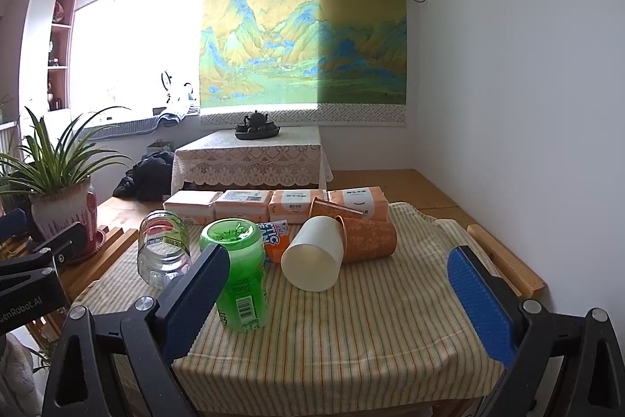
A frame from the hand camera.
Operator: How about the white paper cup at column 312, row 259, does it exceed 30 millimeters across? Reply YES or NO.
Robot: YES
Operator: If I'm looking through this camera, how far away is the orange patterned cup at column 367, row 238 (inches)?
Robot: 15.0 inches
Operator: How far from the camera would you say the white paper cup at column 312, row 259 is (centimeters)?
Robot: 32.0 centimeters
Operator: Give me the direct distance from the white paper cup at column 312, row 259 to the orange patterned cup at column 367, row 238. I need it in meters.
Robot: 0.094 meters
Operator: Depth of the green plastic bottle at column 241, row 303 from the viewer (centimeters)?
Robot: 24.5 centimeters
